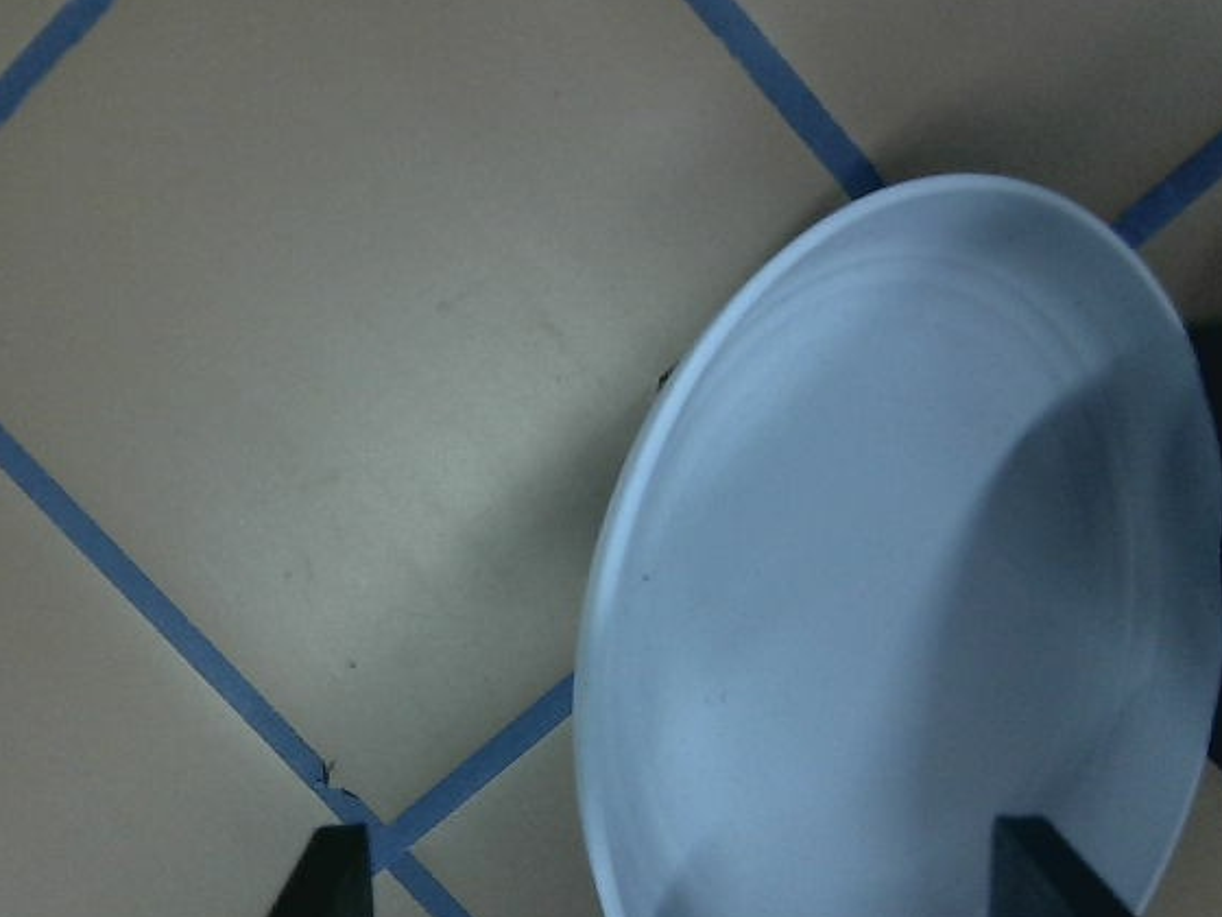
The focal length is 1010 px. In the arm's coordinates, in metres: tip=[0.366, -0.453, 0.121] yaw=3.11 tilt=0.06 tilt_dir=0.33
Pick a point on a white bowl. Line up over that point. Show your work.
White bowl: pixel (902, 605)
Going straight down, the gripper lands at: (667, 674)
Offset right in the picture ~ 0.063 m
Offset up in the picture ~ 0.007 m
Picture right, in the arm's axes = (cos(yaw), sin(yaw)) = (cos(3.11), sin(3.11)) = (-1.000, 0.032)
Picture up, in the arm's axes = (-sin(yaw), cos(yaw)) = (-0.032, -1.000)
Move = offset right * picture right + offset up * picture up = 0.063 * (-1.000, 0.032) + 0.007 * (-0.032, -1.000) = (-0.063, -0.005) m
Target = tip + move = (0.366, -0.453) + (-0.063, -0.005) = (0.303, -0.458) m
Length of the move = sqrt((-0.063)**2 + (-0.005)**2) = 0.063 m
Lined up already (within 0.02 m)? 0.063 >= 0.02, so no
